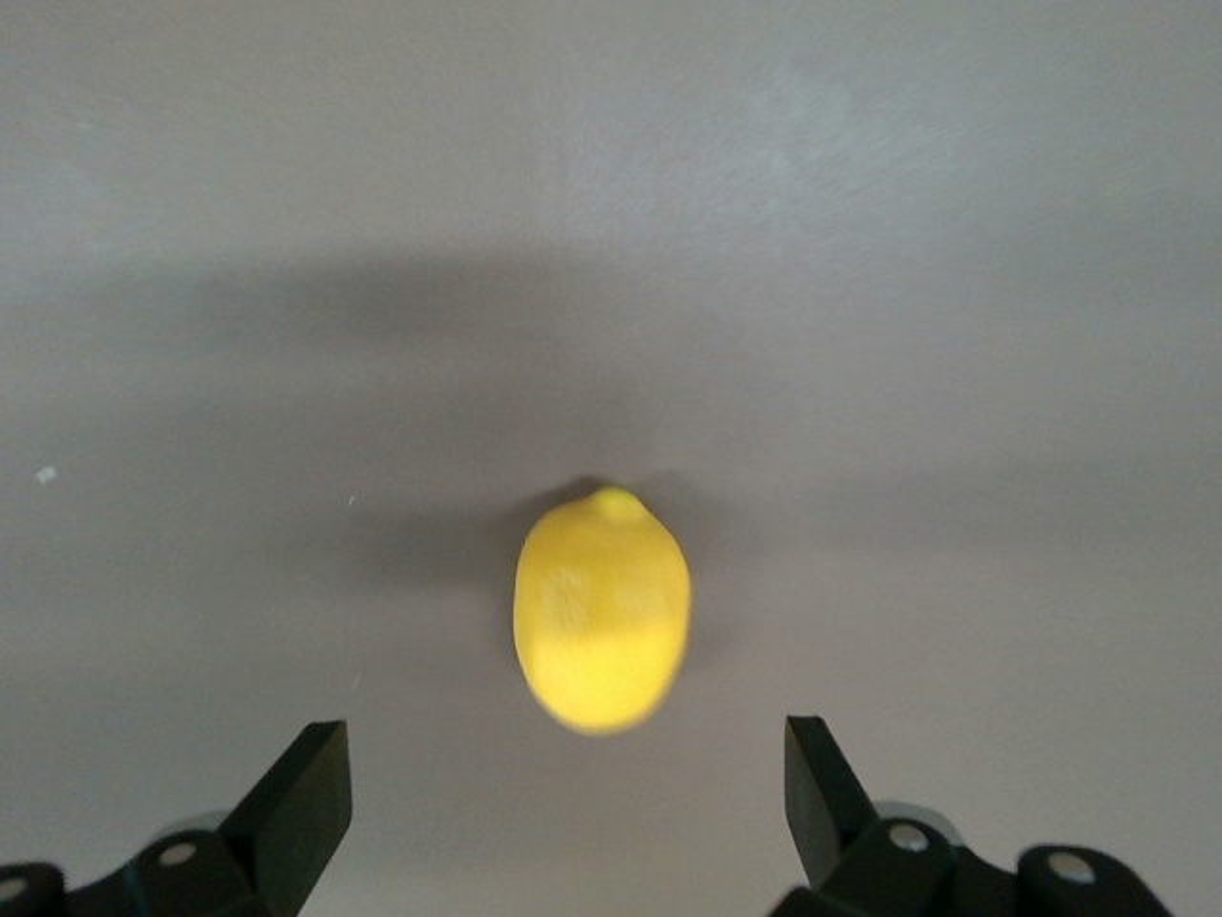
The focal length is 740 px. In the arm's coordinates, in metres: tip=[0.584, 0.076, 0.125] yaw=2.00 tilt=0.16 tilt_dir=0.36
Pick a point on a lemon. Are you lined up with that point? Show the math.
Lemon: pixel (604, 583)
Spot straight below the gripper: (582, 575)
Error right in the picture ≈ 0.007 m
Error up in the picture ≈ -0.003 m
Picture right, in the arm's axes = (cos(yaw), sin(yaw)) = (cos(2.00), sin(2.00)) = (-0.416, 0.909)
Picture up, in the arm's axes = (-sin(yaw), cos(yaw)) = (-0.909, -0.416)
Move = error right * picture right + error up * picture up = 0.007 * (-0.416, 0.909) + (-0.003) * (-0.909, -0.416) = (0.000, 0.008) m
New position = tip + move = (0.584, 0.076) + (0.000, 0.008) = (0.584, 0.084) m
Distance to move = sqrt(0.000^2 + 0.008^2) = 0.008 m
Lined up (within 0.02 m)? 0.008 < 0.02, so yes
